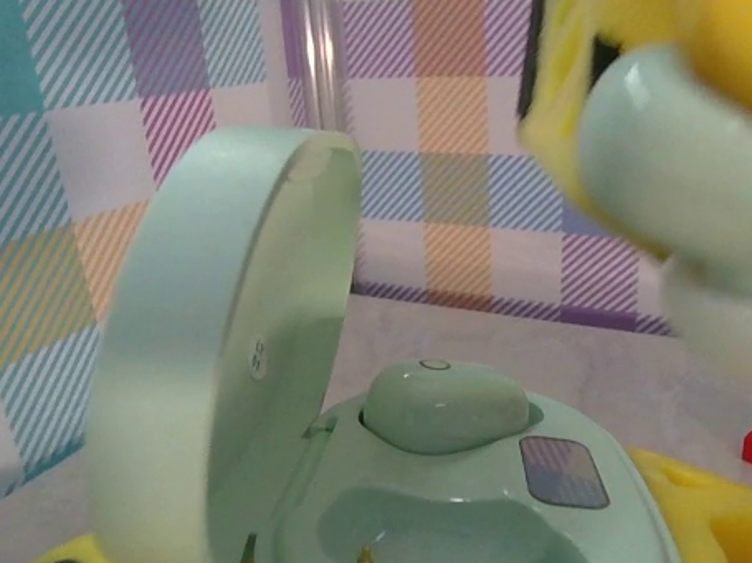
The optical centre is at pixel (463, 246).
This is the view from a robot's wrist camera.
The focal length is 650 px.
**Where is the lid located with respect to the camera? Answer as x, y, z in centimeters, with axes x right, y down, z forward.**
-1.8, 0.7, 4.6

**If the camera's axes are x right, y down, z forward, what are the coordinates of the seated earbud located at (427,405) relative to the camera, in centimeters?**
-0.4, 1.9, 7.9

